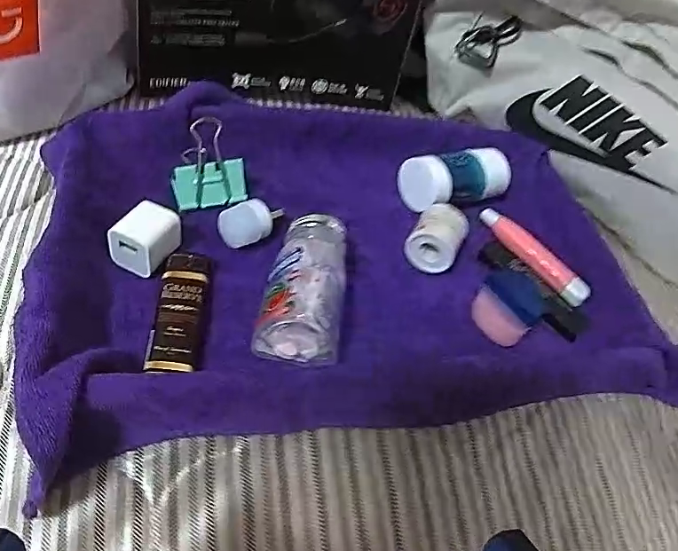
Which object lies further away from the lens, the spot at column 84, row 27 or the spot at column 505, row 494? Farther: the spot at column 84, row 27
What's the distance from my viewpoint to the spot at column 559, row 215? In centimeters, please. It's roughly 36.4cm from the lens.
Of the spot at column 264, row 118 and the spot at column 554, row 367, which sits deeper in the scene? Probably the spot at column 264, row 118.
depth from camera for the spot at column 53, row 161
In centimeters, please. It's about 29.8cm away.
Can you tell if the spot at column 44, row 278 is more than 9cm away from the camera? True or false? true
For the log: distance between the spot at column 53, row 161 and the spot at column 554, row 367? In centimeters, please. roughly 30.5cm
